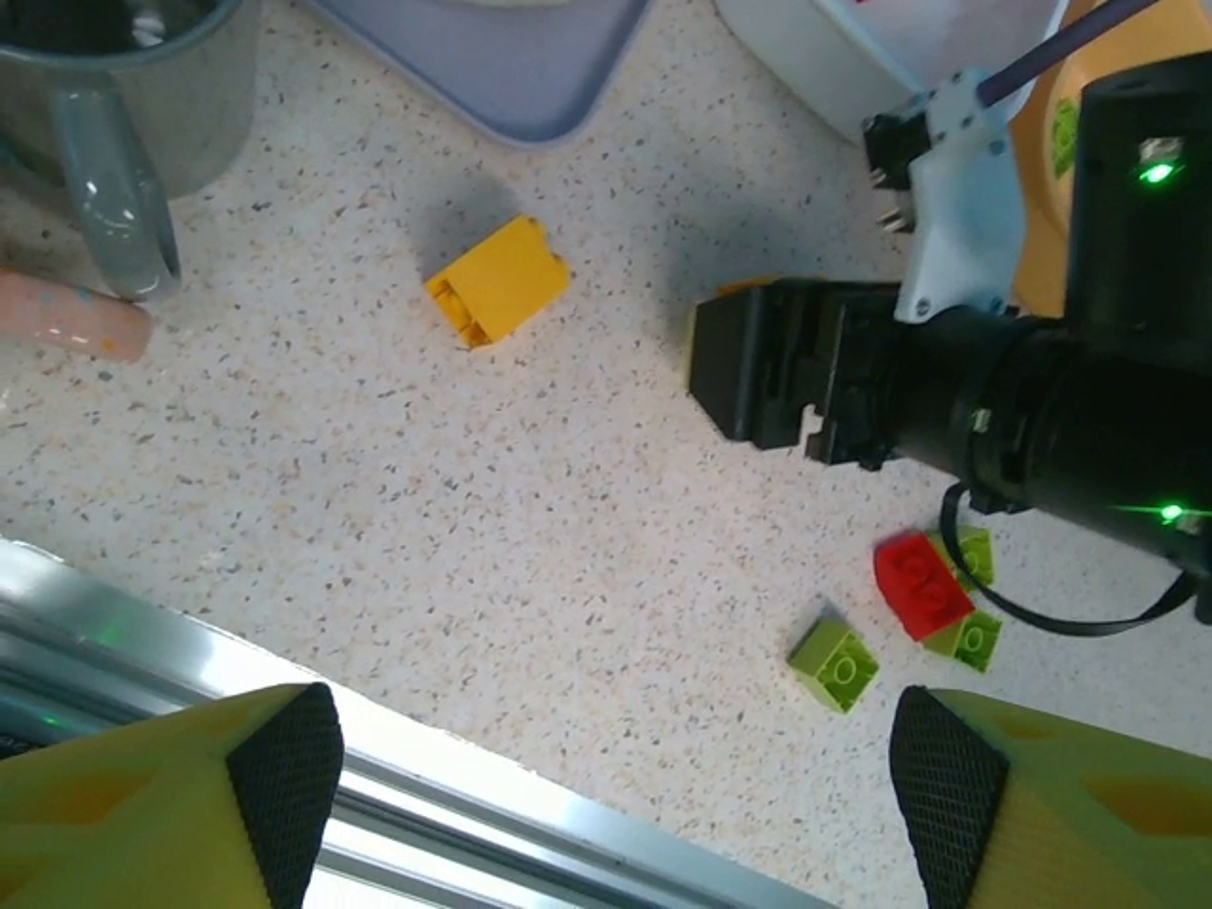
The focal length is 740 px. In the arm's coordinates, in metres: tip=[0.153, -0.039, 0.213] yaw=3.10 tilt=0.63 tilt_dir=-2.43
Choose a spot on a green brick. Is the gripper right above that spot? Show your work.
Green brick: at (974, 538)
Where the gripper would land: (363, 516)
Gap right in the image ≈ 0.313 m
Gap up in the image ≈ -0.031 m
Image right, in the arm's axes = (cos(yaw), sin(yaw)) = (cos(3.10), sin(3.10)) = (-0.999, 0.042)
Image up, in the arm's axes = (-sin(yaw), cos(yaw)) = (-0.042, -0.999)
Move = gap right × image right + gap up × image up = 0.313 × (-0.999, 0.042) + (-0.031) × (-0.042, -0.999) = (-0.311, 0.044) m
Goal = tip + move = (0.153, -0.039) + (-0.311, 0.044) = (-0.158, 0.005) m
Length of the move = √((-0.311)² + 0.044²) = 0.314 m
Lined up (within 0.02 m)? 0.314 ≥ 0.02, so no
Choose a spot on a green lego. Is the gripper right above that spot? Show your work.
Green lego: at (830, 661)
Where the gripper would land: (363, 516)
Gap right in the image ≈ 0.215 m
Gap up in the image ≈ -0.084 m
Image right, in the arm's axes = (cos(yaw), sin(yaw)) = (cos(3.10), sin(3.10)) = (-0.999, 0.042)
Image up, in the arm's axes = (-sin(yaw), cos(yaw)) = (-0.042, -0.999)
Move = gap right × image right + gap up × image up = 0.215 × (-0.999, 0.042) + (-0.084) × (-0.042, -0.999) = (-0.211, 0.093) m
Goal = tip + move = (0.153, -0.039) + (-0.211, 0.093) = (-0.058, 0.054) m
Length of the move = √((-0.211)² + 0.093²) = 0.231 m
Lined up (within 0.02 m)? 0.231 ≥ 0.02, so no
